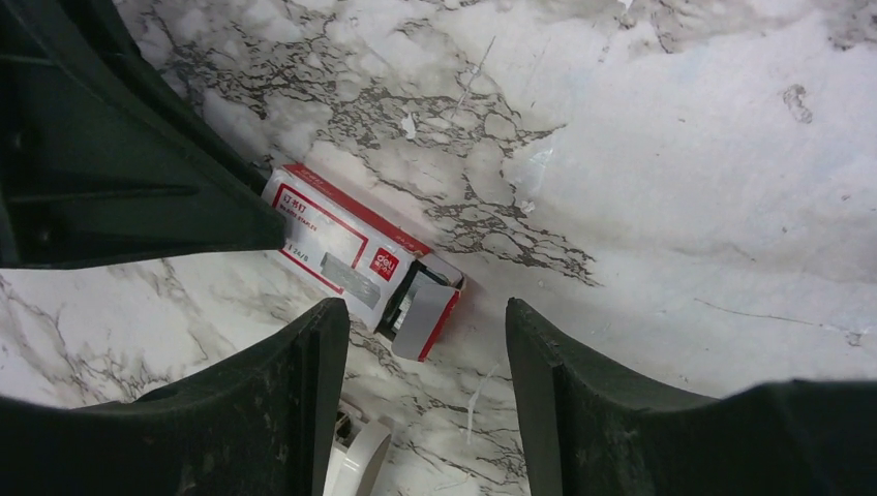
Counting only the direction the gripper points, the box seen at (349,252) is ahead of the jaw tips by 1.2 inches.
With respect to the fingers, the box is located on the left.
